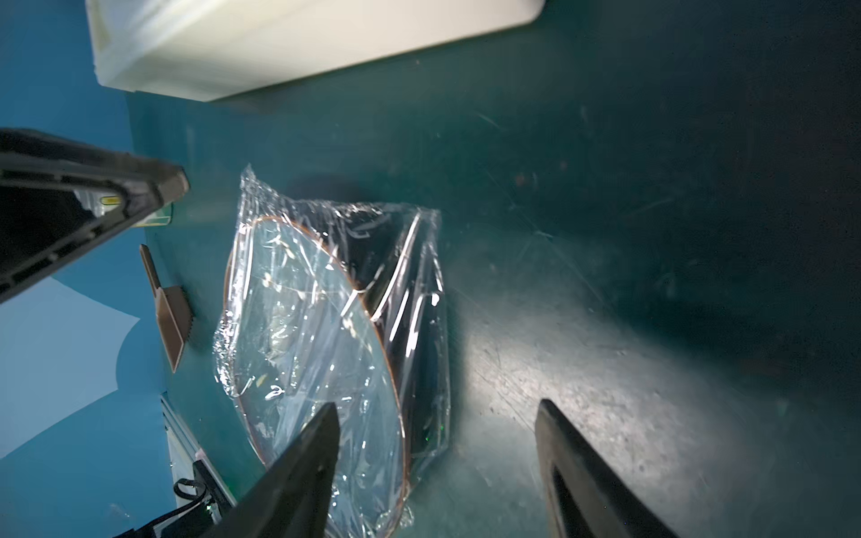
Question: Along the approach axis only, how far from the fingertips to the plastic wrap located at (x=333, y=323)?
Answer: 7.4 cm

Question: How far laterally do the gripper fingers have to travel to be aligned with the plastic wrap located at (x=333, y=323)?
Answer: 5.5 cm to the left

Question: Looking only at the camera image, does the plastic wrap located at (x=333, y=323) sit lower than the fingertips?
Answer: no

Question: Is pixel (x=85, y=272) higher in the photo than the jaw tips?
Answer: yes

